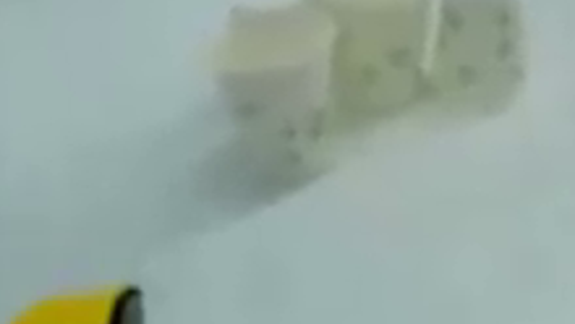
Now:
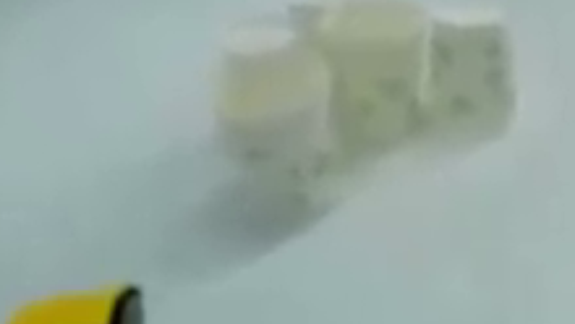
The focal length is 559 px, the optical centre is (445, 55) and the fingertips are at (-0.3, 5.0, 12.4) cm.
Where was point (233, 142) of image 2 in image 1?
[230, 98]
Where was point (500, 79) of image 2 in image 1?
[510, 50]
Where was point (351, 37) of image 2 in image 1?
[359, 0]
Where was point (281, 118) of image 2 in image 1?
[278, 73]
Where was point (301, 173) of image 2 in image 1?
[298, 133]
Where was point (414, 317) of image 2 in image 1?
[405, 288]
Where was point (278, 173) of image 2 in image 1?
[274, 131]
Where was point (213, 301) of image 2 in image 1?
[204, 263]
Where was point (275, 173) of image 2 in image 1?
[272, 131]
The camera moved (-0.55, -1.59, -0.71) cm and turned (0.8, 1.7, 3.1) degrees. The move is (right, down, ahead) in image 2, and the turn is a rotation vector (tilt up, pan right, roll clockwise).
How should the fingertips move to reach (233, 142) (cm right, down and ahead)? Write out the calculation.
Match in image 1: (230, 98)
Lens distortion: too large to triangulate
Depth ~ 28.5 cm
Right of the camera ~ -11.5 cm
Down from the camera ~ 4.7 cm
From the fingertips = (right, down, depth) - fingertips = (-11.5, 4.7, 28.5) - (-0.3, 5.0, 12.4) = (-11.2, -0.3, 16.1) cm
Is that point where the fingertips would close? no
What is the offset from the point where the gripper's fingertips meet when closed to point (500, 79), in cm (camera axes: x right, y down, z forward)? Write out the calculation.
Match in image 1: (510, 50)
Lens distortion: small
Corrected for the turn = (510, 50) rotated by (-0.8, -1.7, -3.1) degrees = (493, 55)
Shift in y = 55 - 79 = -24 px
Pixels from centre = 55 - 55 = 0 px
Depth = (focal length * move down - pixels from centre * move ahead) / shift = (559 * (-1.59) - 0 * (-0.71)) / (-24) = (-888.81 - 0) / (-24) = -888.81 / (-24) = 37.0 cm
Right of the camera = (x - centre x) * depth / focal length = (500 - 445) * 37.0 / 559 = 3.6 cm
Down from the camera = (y - centre y) * depth / focal length = (79 - 55) * 37.0 / 559 = 1.6 cm
From the fingertips = (right, down, depth) - fingertips = (3.6, 1.6, 37.0) - (-0.3, 5.0, 12.4) = (3.9, -3.4, 24.6) cm
Is that point where the fingertips would close? no
